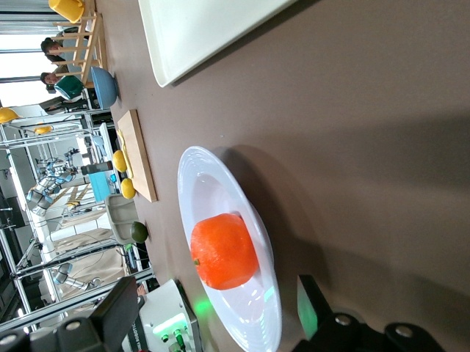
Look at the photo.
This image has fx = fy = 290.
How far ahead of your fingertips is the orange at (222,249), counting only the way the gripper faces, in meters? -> 0.092 m
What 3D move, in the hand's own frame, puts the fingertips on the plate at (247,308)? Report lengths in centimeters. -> right: 2.3 cm / down: 9.5 cm / forward: 12.6 cm
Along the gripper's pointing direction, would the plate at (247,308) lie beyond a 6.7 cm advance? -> yes
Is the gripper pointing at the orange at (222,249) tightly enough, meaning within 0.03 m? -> yes
